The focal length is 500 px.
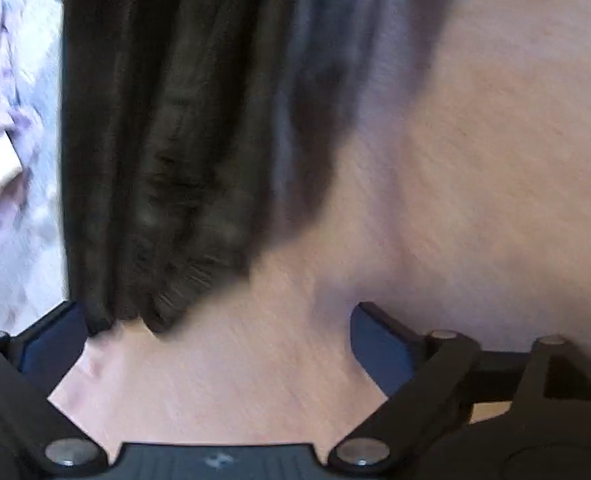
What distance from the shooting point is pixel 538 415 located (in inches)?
2.77

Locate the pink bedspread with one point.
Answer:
[528, 164]

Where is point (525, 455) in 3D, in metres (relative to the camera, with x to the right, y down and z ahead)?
(0.034, 0.032, 0.062)

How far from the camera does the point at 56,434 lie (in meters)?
0.064

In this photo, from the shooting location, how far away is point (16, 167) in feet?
2.488

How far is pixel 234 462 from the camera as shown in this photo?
64mm

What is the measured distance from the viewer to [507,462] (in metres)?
0.062

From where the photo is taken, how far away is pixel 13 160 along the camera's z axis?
0.757 meters

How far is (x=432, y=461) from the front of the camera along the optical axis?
63 mm

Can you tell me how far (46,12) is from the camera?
799 mm
